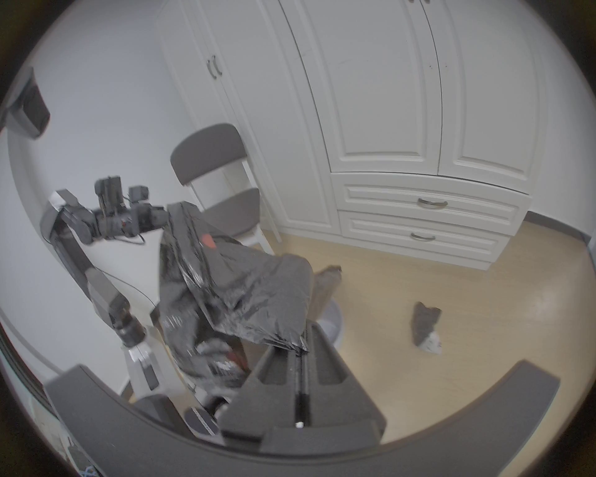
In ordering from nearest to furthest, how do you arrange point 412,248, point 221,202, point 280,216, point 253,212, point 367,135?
point 367,135 < point 253,212 < point 412,248 < point 221,202 < point 280,216

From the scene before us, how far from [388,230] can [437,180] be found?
318 millimetres

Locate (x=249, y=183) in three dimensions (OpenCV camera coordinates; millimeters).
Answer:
(-293, -337, 917)

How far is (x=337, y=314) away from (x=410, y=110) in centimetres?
64.7

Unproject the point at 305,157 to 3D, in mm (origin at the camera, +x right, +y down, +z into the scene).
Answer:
(32, -343, 632)

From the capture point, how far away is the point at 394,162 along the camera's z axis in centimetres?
46.9

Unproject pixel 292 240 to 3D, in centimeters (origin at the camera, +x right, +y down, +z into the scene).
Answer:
(-3.8, 1.0, 108.9)

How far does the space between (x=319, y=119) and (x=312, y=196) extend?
35.6cm

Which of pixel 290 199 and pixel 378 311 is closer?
pixel 378 311

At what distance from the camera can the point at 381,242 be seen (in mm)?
760

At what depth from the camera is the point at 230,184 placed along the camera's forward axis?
3.375 feet

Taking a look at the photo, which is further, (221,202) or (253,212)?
(221,202)

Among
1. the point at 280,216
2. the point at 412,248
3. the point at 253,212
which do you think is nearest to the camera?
the point at 253,212

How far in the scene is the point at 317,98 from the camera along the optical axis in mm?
433

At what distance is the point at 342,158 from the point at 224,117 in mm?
622

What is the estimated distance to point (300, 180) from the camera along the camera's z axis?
0.74 metres

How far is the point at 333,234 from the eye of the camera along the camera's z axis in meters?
0.90

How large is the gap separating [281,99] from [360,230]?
2.219 ft

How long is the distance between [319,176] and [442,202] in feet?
1.62

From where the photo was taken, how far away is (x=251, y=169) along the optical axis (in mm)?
833

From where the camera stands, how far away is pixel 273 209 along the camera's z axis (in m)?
1.00

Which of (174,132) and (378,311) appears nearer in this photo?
(378,311)

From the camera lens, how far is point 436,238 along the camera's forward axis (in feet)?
1.84
